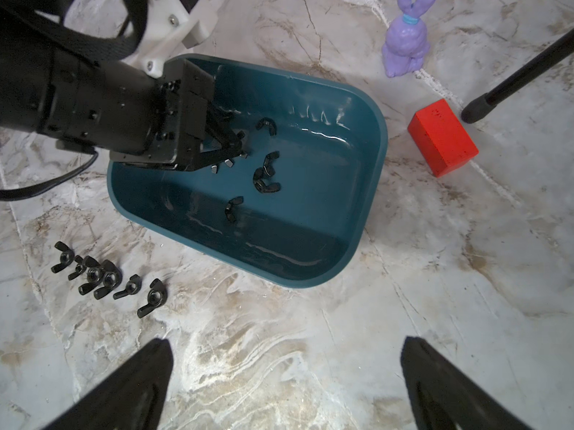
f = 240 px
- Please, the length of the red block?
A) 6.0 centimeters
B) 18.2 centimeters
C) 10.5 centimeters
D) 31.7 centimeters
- A)
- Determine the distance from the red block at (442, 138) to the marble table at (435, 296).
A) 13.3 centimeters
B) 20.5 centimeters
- A)
